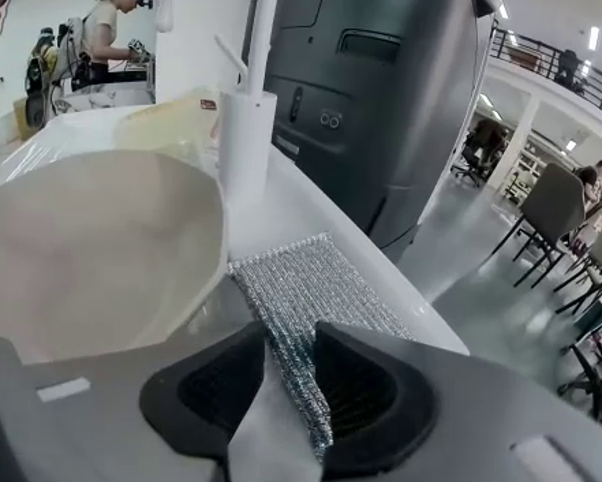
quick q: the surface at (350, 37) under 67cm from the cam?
Yes.
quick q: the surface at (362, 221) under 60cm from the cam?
Yes.
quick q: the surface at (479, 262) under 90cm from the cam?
No.
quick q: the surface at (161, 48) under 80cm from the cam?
Yes.
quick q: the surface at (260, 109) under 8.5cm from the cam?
No.
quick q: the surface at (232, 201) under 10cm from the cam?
No.
